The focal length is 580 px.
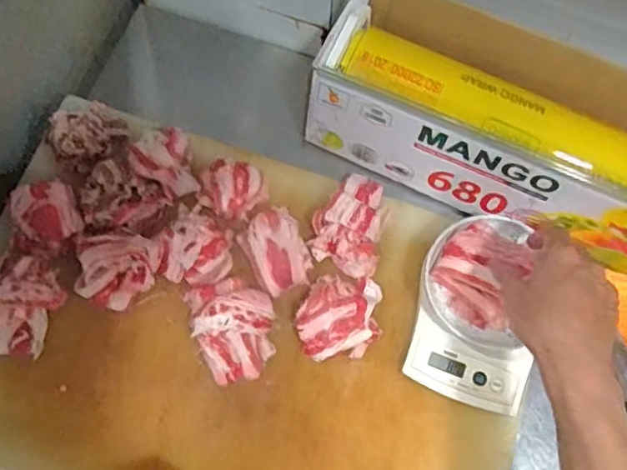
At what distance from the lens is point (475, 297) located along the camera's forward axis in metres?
0.56

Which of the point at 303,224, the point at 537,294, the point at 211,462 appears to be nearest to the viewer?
the point at 537,294

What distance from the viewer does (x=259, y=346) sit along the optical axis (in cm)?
58.7

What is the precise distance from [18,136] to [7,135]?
1.6 centimetres

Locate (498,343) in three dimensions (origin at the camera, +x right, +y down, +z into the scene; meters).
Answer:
(0.181, 0.107, 0.567)

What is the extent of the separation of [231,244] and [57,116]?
0.23 meters

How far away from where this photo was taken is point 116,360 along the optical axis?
58.7 cm

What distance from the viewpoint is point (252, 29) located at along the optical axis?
2.454 ft

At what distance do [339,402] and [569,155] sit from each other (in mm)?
342

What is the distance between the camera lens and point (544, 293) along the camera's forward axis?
0.43 metres

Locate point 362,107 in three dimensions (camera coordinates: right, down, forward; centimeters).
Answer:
(4.9, -12.8, 58.4)

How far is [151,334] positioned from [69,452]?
13.4cm

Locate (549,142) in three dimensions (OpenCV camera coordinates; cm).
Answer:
(24.1, -9.5, 58.9)

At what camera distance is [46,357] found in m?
0.59

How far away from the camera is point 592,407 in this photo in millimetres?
379

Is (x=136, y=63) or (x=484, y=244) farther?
(x=136, y=63)

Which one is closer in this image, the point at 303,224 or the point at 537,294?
the point at 537,294

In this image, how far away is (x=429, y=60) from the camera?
1.994ft

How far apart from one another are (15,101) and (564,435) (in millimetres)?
622

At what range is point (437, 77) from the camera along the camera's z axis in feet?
1.97

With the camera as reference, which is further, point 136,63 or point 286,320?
point 136,63

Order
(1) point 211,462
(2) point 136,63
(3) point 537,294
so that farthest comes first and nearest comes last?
(2) point 136,63 > (1) point 211,462 > (3) point 537,294

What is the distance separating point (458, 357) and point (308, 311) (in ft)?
0.52
